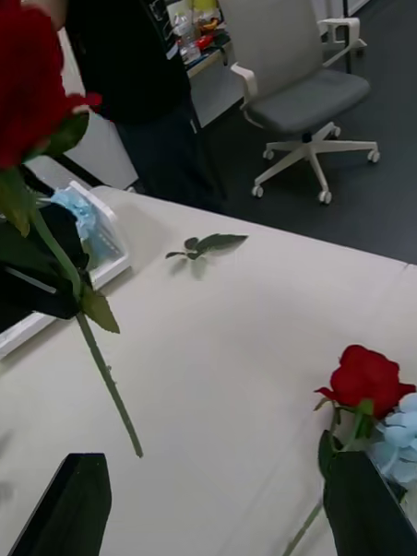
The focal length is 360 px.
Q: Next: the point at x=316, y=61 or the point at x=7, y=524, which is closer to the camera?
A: the point at x=7, y=524
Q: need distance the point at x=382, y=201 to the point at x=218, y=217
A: about 1.26 meters
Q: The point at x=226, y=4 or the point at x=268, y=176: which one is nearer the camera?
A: the point at x=226, y=4
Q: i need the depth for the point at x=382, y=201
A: about 1.70 meters
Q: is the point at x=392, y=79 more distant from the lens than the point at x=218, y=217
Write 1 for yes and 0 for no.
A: 1
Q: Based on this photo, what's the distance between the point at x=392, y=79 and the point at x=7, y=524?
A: about 3.04 meters
